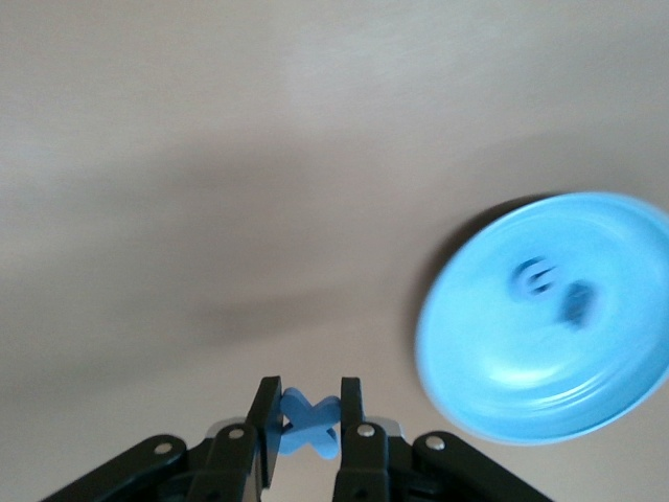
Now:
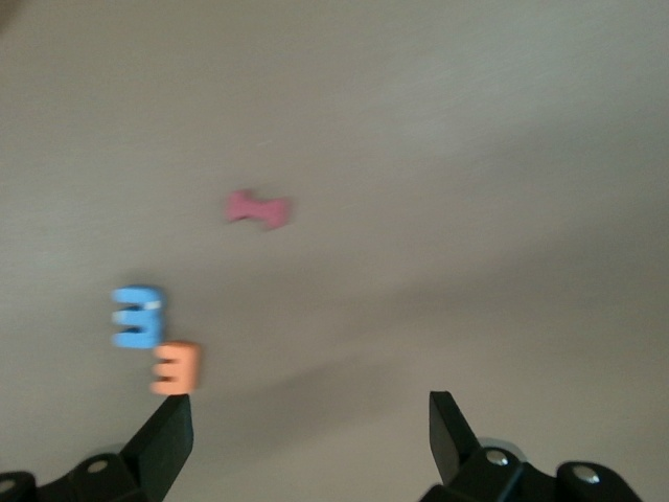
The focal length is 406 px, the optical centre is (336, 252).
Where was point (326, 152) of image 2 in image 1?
out of view
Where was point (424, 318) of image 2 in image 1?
[49, 417]
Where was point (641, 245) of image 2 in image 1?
[218, 379]
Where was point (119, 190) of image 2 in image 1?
out of view
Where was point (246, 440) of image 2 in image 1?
out of view
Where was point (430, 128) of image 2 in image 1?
[30, 283]
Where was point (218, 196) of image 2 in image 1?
out of view
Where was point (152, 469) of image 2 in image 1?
on the gripper
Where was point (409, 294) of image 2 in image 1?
[33, 400]
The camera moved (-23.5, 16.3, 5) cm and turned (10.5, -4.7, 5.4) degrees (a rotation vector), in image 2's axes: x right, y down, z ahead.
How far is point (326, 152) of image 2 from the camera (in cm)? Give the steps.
Same point in image 1: out of view, so can't triangulate
Depth ≈ 23.3 cm
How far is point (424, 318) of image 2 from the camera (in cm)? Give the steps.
Same point in image 1: (49, 417)
Lens distortion: small
Corrected for the turn = (49, 417) rotated by (-10.5, 4.7, -5.4) degrees = (91, 527)
Parallax in x = 91 − 424 = -333 px
Pixels from centre = 91 − 336 = -245 px
Depth = (focal length × move right − pixels from centre × move ahead) ÷ parallax = (406 × (-23.5) − (-245) × 5) ÷ (-333) = (-9541 − (-1225)) ÷ (-333) = -8316 ÷ (-333) = 25.0 cm
